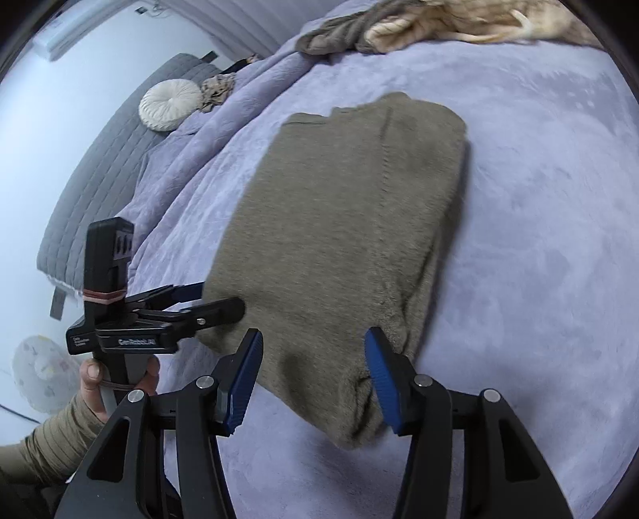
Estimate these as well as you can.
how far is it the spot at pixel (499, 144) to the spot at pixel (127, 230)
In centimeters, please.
around 32.3 cm

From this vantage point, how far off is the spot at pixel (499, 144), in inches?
around 5.1 in

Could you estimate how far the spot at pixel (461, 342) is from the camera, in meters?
around 0.113 m

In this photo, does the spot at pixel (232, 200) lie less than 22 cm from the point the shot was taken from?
no

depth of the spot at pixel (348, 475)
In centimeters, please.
around 11.1 cm

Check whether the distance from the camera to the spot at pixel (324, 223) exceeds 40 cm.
no

